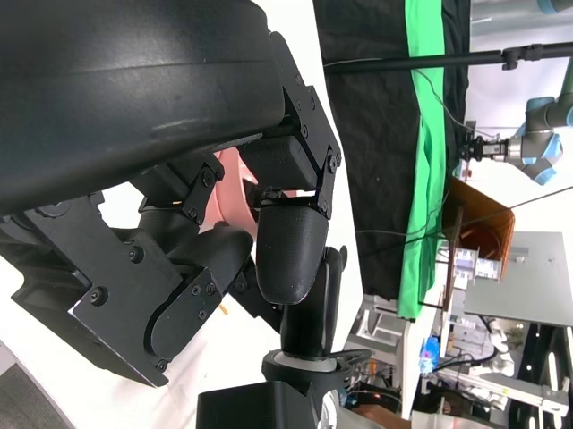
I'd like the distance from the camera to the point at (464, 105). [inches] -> approx. 46.8in
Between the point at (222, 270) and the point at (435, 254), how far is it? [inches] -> approx. 45.1in
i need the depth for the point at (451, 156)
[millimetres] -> approx. 1143mm
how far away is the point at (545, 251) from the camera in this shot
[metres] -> approx. 1.385m
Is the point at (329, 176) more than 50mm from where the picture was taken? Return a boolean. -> true
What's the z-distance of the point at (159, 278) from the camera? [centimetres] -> approx. 9.5cm
